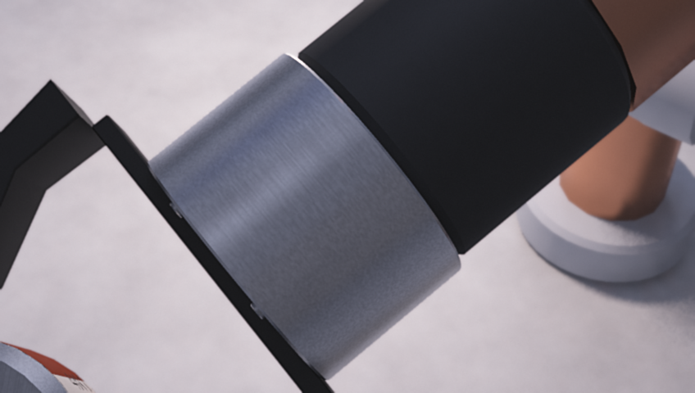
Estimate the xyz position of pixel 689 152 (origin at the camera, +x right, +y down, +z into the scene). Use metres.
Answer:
(0.252, -0.032, 0.796)

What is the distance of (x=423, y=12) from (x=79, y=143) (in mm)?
107

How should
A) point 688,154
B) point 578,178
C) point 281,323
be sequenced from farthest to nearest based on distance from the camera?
point 688,154, point 578,178, point 281,323

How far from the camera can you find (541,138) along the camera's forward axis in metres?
0.273

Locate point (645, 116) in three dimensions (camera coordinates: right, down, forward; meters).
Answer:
(0.170, -0.046, 0.618)

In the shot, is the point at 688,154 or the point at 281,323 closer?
the point at 281,323

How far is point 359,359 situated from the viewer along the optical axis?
2.175ft

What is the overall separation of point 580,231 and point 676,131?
0.107m

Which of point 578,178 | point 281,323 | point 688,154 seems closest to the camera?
point 281,323

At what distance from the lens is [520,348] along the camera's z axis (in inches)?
26.39

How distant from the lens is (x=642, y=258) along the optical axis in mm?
688

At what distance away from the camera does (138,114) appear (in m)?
0.818

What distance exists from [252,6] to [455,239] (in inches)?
26.30

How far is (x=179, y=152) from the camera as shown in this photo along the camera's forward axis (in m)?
0.275

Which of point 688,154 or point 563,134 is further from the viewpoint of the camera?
point 688,154

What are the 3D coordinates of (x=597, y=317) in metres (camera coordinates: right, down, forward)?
(0.159, 0.077, 0.688)

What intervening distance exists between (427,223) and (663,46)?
78mm

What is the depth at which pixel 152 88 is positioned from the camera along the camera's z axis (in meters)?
0.840

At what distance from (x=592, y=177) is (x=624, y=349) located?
0.109 m

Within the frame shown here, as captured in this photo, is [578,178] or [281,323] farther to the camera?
[578,178]

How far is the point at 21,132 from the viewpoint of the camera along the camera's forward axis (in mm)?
297

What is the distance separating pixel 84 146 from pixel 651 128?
41.8 cm

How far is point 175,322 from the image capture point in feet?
2.236
